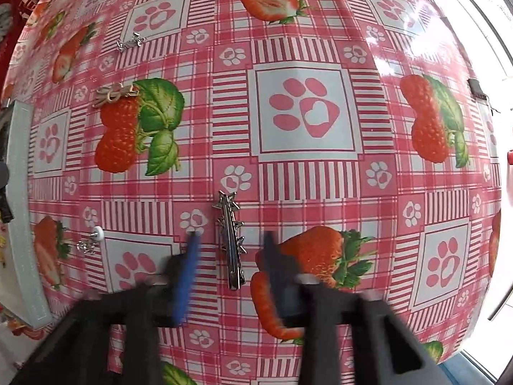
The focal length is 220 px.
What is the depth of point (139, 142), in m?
0.157
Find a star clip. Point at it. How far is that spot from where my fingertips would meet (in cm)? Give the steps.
Where the fingertips would meet: pixel (231, 244), depth ≈ 12.9 cm
Star clip: pixel (231, 243), depth ≈ 13.7 cm
Ahead = object depth − fingertip depth = 13.7 − 12.9 = 0.8 cm
Right of the fingertips ≈ 0.0 cm
Down from the fingertips ≈ 0.2 cm
Distance = √(ahead² + right² + down²) = √(0.8² + 0.0² + 0.2²) = 0.8 cm
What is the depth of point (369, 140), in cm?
12.6
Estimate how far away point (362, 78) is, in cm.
12.8
